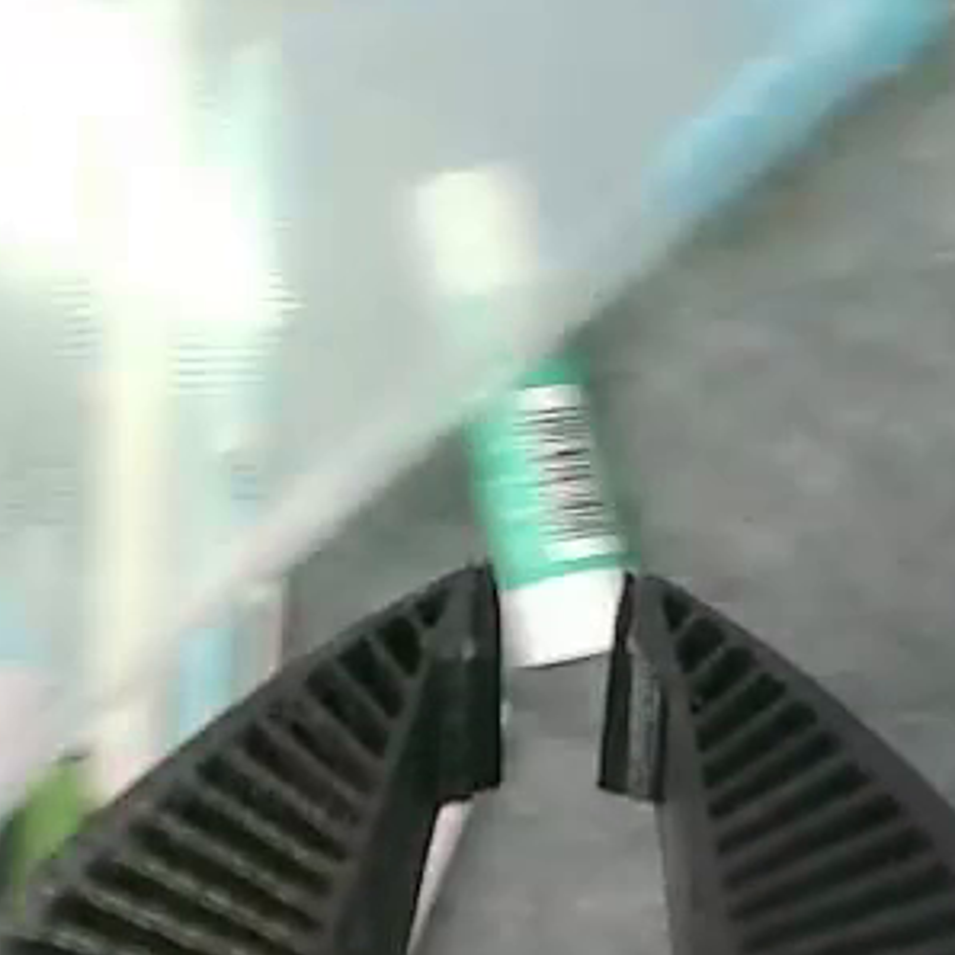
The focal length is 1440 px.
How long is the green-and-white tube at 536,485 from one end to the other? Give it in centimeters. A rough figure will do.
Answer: 5 centimetres
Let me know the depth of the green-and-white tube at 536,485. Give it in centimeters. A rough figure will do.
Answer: 24 centimetres
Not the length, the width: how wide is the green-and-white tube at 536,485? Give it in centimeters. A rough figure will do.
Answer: 2 centimetres
